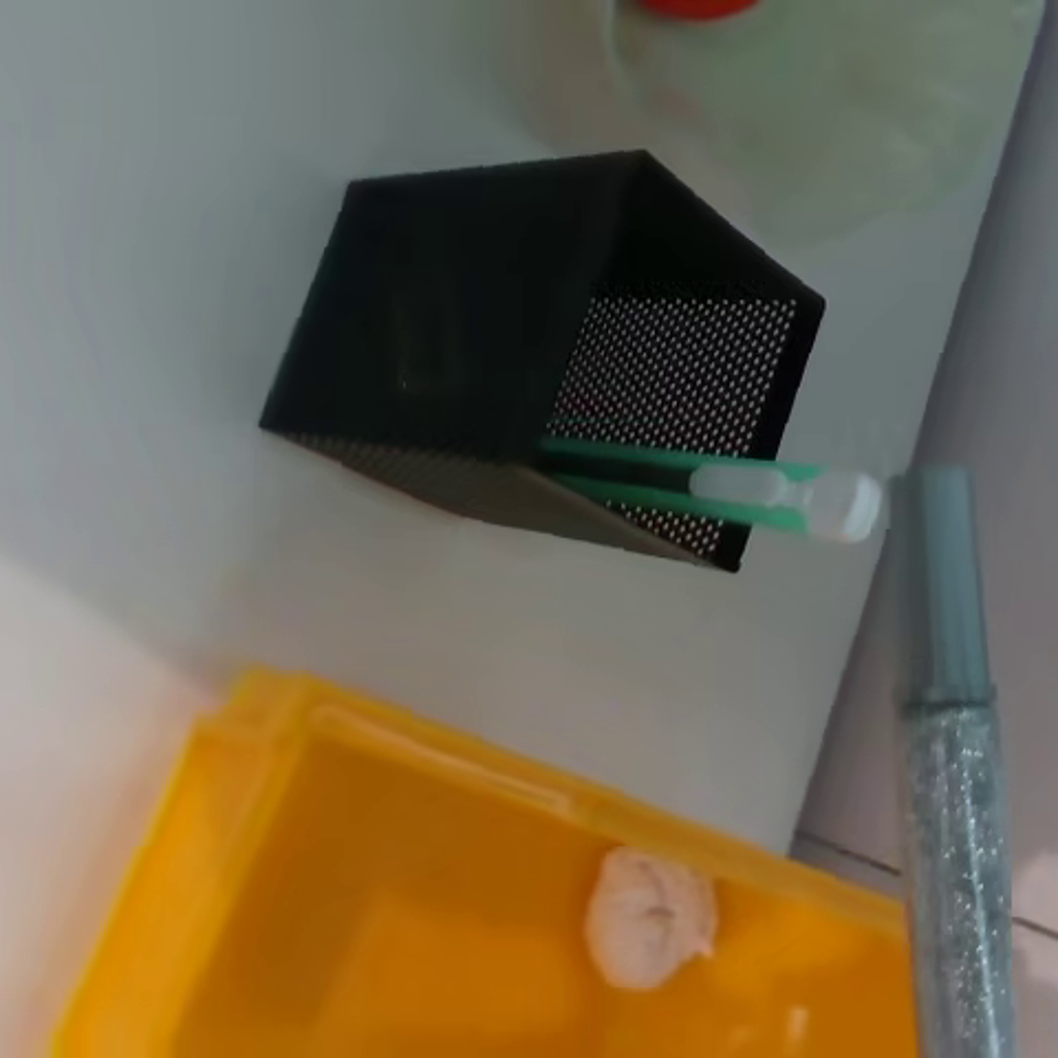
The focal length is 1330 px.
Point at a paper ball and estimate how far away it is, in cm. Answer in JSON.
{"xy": [651, 918], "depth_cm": 42.8}
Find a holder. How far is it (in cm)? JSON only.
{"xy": [514, 351], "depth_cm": 27.8}
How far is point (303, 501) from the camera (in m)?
0.354
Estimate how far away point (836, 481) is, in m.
0.293
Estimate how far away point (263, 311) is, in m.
0.339
